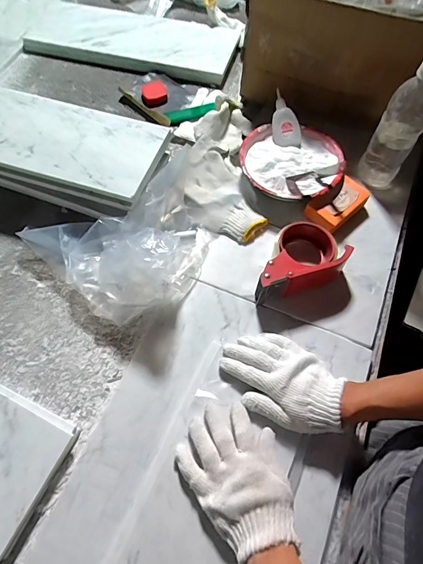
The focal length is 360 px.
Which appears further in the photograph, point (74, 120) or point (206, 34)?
point (206, 34)

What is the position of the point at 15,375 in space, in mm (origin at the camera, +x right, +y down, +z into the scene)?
(-276, 132, 511)

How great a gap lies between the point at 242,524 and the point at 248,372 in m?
0.165

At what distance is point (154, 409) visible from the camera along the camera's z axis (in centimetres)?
47.6

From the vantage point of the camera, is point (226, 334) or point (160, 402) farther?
point (226, 334)

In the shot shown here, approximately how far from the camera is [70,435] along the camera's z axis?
1.492ft

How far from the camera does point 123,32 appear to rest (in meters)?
0.832

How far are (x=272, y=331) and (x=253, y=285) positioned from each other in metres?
0.078

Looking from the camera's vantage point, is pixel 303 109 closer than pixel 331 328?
No

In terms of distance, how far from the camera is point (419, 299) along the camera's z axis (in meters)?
0.670

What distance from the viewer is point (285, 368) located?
460 mm

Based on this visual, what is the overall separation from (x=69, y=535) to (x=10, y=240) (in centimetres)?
44.5

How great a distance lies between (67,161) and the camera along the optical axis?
0.572 metres

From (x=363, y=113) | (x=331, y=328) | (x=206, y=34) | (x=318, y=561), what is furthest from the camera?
(x=206, y=34)

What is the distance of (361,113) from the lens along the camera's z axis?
0.697m

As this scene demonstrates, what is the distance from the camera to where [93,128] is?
0.597 meters

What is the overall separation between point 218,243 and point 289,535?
1.292ft

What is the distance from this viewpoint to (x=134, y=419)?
47.4 centimetres

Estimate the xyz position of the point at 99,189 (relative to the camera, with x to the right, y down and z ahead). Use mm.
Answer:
(-168, -138, 543)

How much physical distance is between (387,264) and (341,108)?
1.100 feet

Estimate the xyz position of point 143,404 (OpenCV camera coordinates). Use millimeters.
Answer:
(-91, 162, 481)

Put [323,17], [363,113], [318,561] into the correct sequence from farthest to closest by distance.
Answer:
[363,113]
[323,17]
[318,561]

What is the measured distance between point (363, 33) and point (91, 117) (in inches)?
18.07
